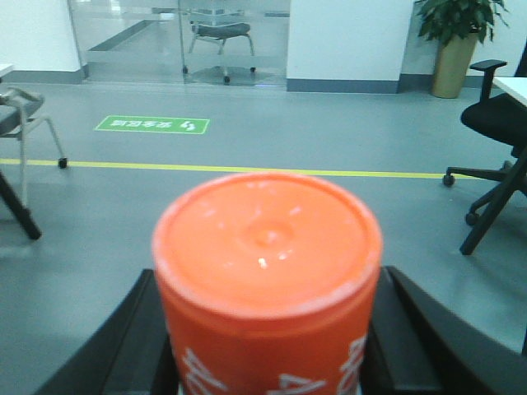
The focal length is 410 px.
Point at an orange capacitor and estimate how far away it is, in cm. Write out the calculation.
Location: (267, 271)
Edge pixels: (157, 283), (376, 283)
Apparent size = 376 - 157 = 219 px
Real size ~ 4.1 cm
Distance = focal length * real size / apparent size = 410 * 4.1 / 219 = 7.7 cm
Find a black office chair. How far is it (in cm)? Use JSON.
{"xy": [494, 132], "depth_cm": 167.8}
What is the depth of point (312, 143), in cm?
273.3
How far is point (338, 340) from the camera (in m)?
0.072
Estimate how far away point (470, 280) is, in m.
1.553
